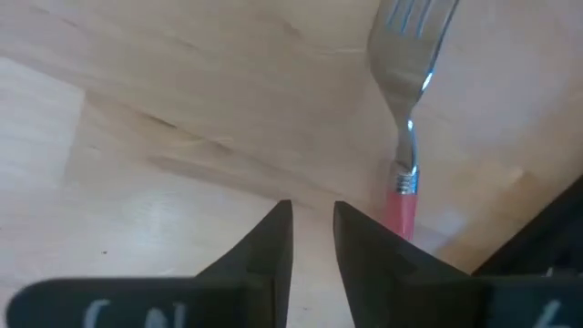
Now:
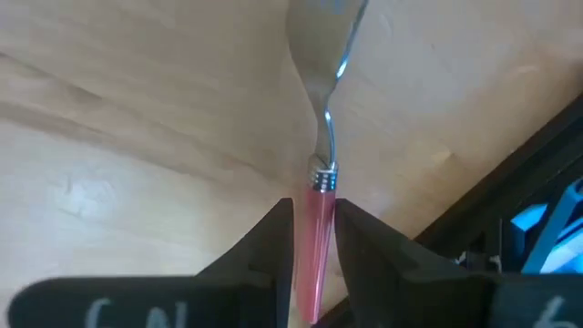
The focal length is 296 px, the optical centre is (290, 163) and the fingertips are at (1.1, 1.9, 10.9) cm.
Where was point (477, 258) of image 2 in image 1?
[564, 273]
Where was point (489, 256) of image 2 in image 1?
[578, 272]
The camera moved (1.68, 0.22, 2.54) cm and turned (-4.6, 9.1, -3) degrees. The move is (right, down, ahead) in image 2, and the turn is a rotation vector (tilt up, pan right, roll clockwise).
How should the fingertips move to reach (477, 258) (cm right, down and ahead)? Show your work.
Match in image 1: (564, 273)
Lens distortion: small
With the camera's turn undone = (564, 273) rotated by (4.6, -9.1, 3) degrees = (478, 247)
Disparity in y = 247 - 258 = -11 px
Pixels from centre = 247 - 163 = 84 px
Depth = (focal length * move down - pixels from centre * move ahead) / disparity = (296 * 0.22 - 84 * 2.54) / (-11) = (65.12 - 213.36) / (-11) = -148.24 / (-11) = 13.5 cm
Right of the camera = (x - centre x) * depth / focal length = (477 - 290) * 13.5 / 296 = 8.5 cm
Down from the camera = (y - centre y) * depth / focal length = (258 - 163) * 13.5 / 296 = 4.3 cm
From the fingertips = (right, down, depth) - fingertips = (8.5, 4.3, 13.5) - (1.1, 1.9, 10.9) = (7.4, 2.4, 2.6) cm
Is that point where the fingertips would close? no
